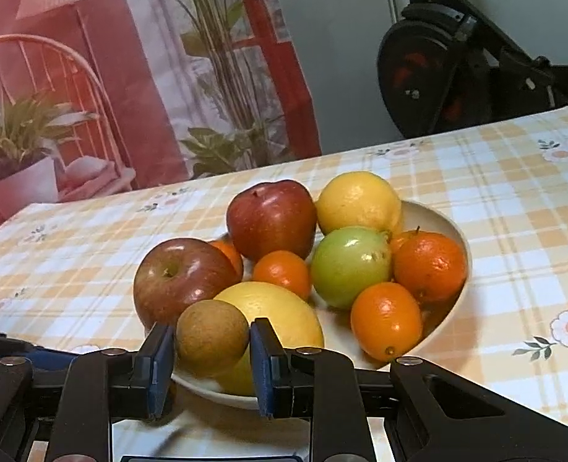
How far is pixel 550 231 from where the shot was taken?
0.28m

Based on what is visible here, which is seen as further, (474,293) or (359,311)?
(474,293)

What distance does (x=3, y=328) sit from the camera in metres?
0.35

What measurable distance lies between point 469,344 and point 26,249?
514mm

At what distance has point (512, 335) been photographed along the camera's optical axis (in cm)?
21.2

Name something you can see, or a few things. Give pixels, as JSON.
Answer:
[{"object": "large lemon", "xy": [283, 316]}]

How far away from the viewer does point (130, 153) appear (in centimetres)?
87.0

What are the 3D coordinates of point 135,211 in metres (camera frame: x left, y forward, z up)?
(0.176, 0.531, 0.023)

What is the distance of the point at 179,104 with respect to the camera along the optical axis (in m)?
0.92

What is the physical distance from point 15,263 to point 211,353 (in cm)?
46.0

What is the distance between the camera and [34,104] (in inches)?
28.32

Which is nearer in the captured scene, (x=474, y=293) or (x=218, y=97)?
(x=474, y=293)

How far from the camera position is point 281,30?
3.433 feet

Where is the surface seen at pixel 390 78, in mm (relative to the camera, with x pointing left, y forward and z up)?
(-364, 1456, 498)

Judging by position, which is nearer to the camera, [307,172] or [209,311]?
[209,311]

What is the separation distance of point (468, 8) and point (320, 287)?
114.6 centimetres

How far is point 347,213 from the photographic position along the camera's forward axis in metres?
0.28
